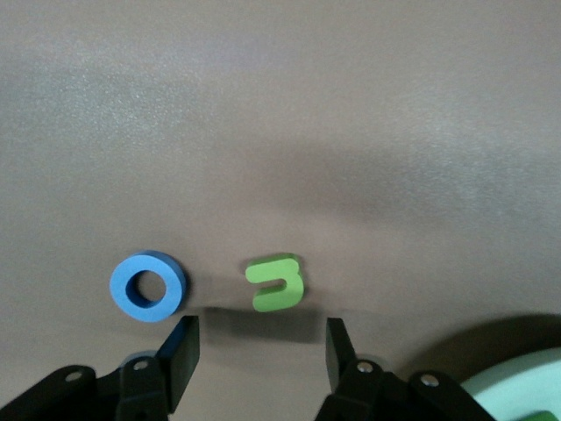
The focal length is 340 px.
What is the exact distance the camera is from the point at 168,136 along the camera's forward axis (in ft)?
0.478

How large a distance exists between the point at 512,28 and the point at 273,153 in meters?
0.109

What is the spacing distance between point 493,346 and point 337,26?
0.543 feet

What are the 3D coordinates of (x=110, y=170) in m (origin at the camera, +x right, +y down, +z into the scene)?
(-0.076, -0.019, 0.149)

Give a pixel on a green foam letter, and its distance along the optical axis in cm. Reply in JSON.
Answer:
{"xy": [277, 282], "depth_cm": 15.9}

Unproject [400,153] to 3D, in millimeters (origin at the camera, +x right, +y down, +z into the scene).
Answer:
(51, -26, 147)

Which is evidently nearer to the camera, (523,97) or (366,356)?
(523,97)

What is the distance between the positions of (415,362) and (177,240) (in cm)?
13.1

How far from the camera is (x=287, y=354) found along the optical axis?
0.551 ft

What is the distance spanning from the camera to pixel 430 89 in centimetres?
14.2

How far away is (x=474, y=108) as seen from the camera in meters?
0.143

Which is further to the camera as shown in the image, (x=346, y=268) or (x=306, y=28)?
(x=346, y=268)

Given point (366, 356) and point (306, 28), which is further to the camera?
point (366, 356)

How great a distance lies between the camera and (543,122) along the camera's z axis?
0.144 m

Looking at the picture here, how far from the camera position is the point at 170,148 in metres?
0.147

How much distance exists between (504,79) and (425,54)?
35mm

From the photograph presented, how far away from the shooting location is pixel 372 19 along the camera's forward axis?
136mm

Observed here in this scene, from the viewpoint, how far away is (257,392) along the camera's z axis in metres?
0.172
